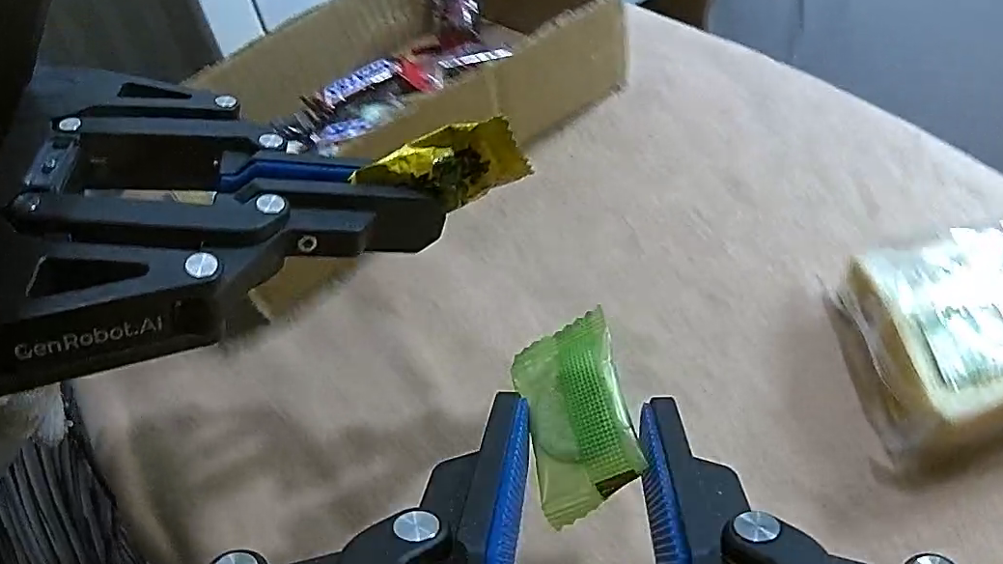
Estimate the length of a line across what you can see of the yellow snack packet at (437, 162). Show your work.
True size ≈ 2.6 cm
Edges: (425, 135), (459, 207)
Size in pixels = sqrt((459 - 425)^2 + (207 - 135)^2) = 80 px
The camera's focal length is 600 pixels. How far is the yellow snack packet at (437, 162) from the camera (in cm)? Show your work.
Distance from the camera = focal length * true size / size in pixels = 600 * 2.6 / 80 = 19.5 cm
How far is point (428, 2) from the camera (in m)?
0.418
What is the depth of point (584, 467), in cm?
12.2
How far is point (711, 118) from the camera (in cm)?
34.5
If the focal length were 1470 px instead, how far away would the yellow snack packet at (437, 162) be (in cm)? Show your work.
Distance from the camera = focal length * true size / size in pixels = 1470 * 2.6 / 80 = 47.8 cm
